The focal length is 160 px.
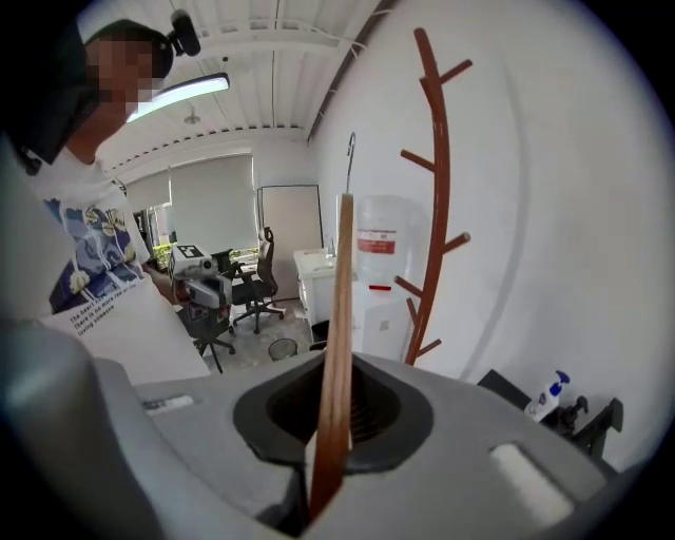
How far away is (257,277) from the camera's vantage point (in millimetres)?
2137

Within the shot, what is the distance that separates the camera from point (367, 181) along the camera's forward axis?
3.494 feet

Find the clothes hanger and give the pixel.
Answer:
(340, 317)

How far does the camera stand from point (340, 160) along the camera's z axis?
58.63 inches

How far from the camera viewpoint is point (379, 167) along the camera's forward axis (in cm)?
90.4

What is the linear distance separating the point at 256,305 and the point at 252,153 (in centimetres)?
267.1

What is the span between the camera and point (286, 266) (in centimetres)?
248.9

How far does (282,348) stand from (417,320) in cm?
119.1

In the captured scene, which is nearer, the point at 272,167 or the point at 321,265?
the point at 321,265

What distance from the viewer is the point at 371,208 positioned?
666mm

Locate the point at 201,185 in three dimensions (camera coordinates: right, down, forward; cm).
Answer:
(-256.9, -159.9, 224.3)

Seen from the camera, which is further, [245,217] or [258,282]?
[245,217]

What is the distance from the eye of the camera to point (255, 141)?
7.433ft

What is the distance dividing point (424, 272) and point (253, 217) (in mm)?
2967

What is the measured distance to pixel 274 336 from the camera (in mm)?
1645

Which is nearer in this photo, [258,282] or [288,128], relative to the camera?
[258,282]

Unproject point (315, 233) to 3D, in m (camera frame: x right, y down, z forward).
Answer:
(-0.365, -0.593, 2.557)

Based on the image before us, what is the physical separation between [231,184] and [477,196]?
345.2cm
